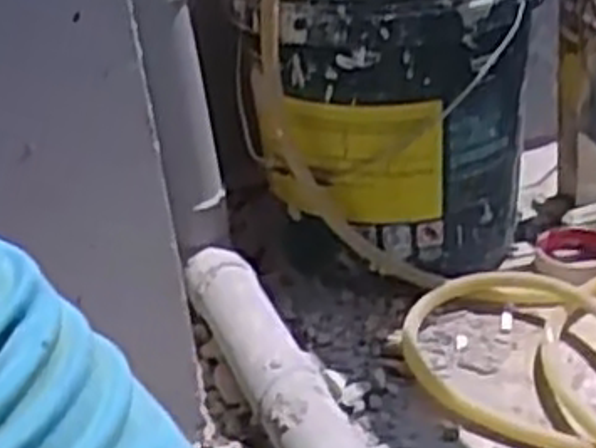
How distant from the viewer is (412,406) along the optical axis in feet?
3.041

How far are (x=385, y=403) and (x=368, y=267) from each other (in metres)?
0.163

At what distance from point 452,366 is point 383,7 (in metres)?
0.327

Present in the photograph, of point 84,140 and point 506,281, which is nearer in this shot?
point 84,140

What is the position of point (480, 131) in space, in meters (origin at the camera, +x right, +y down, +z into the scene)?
(0.172, -0.087, 1.002)

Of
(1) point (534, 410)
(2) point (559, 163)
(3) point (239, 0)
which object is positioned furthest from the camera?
(2) point (559, 163)

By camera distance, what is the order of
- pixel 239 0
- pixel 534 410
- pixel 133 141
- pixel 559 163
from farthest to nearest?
pixel 559 163, pixel 239 0, pixel 534 410, pixel 133 141

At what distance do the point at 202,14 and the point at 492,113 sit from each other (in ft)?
0.942

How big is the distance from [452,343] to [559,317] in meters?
0.106

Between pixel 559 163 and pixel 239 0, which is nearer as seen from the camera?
pixel 239 0

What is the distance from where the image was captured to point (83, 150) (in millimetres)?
736

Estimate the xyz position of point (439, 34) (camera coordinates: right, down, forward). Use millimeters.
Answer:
(122, -164, 924)

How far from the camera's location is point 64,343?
0.987 feet

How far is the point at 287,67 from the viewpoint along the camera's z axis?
0.990m

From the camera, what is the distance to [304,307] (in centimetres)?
112.6

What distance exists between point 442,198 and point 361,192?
7.6 cm

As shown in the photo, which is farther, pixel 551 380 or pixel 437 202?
pixel 437 202

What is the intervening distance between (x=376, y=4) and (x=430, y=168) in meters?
0.169

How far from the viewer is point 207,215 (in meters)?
0.997

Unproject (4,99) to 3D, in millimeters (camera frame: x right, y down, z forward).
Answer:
(-199, -84, 734)

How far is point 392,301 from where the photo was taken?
1054 millimetres

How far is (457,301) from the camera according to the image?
1030 millimetres

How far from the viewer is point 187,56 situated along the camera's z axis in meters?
0.914
